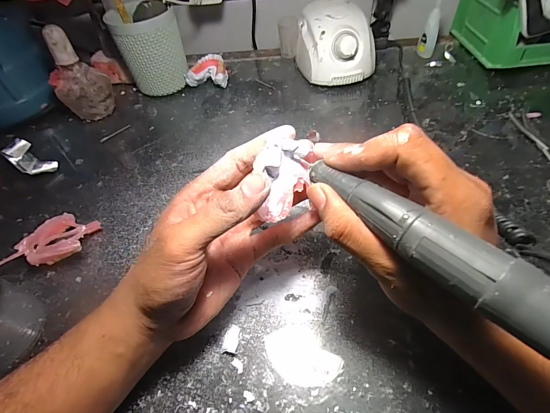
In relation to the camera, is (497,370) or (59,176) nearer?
(497,370)

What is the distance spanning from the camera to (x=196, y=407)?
214 mm

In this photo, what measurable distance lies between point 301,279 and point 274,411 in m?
0.103

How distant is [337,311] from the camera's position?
0.251 meters

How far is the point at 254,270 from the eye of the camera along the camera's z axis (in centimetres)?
28.0

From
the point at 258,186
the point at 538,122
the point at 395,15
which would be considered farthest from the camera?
the point at 395,15

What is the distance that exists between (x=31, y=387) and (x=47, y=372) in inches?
0.39

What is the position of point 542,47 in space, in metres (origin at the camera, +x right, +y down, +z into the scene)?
(0.364, -0.216, 0.423)

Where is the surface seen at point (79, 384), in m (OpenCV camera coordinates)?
(-0.112, 0.102, 0.170)

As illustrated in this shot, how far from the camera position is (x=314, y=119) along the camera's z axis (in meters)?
0.423

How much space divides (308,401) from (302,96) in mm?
394

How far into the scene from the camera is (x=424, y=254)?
13.9 centimetres

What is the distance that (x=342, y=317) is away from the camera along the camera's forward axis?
0.248m

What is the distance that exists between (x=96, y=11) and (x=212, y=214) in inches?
18.28

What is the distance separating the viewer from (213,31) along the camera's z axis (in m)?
0.568

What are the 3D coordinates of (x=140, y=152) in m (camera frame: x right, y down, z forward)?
(-0.180, -0.072, 0.404)

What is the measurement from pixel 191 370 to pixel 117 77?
49.1 centimetres

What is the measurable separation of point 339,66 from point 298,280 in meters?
0.326

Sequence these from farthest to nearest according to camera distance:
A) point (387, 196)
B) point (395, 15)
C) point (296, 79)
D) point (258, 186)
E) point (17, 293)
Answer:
1. point (395, 15)
2. point (296, 79)
3. point (17, 293)
4. point (258, 186)
5. point (387, 196)

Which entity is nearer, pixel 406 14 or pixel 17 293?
pixel 17 293

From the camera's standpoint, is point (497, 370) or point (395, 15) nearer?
point (497, 370)

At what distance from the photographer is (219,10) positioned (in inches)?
21.69

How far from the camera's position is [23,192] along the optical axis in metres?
0.370
